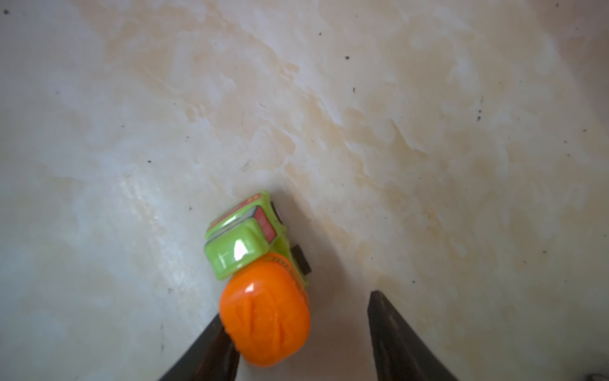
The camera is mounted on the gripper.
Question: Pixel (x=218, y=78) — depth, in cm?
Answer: 10.4cm.

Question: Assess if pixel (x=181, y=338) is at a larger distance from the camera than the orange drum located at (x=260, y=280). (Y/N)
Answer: Y.

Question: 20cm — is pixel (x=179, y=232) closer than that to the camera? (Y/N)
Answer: Y.

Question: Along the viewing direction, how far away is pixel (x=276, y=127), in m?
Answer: 0.106m.

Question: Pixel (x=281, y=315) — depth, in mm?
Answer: 66mm.

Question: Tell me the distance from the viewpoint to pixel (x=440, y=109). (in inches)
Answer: 4.6in.

